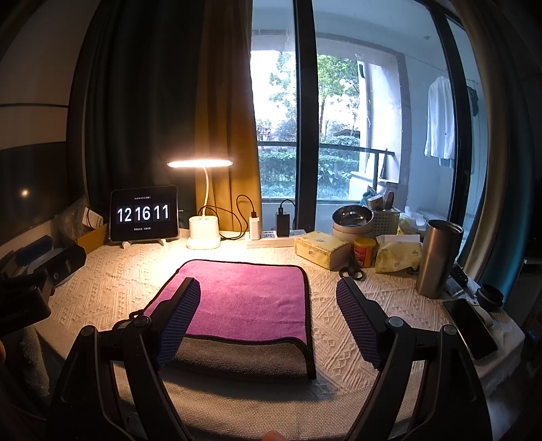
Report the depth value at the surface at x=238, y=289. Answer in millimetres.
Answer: Depth: 405 millimetres.
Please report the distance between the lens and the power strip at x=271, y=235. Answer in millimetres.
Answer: It's roughly 626 millimetres from the lens.
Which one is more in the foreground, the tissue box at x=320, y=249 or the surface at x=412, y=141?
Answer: The tissue box at x=320, y=249.
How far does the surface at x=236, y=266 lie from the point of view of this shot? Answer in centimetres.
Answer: It's about 49.7 centimetres away.
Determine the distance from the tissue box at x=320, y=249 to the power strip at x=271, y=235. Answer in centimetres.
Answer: Estimated: 18.7 centimetres.
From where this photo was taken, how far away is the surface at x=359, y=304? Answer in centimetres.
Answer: Somewhere near 8.7 centimetres.
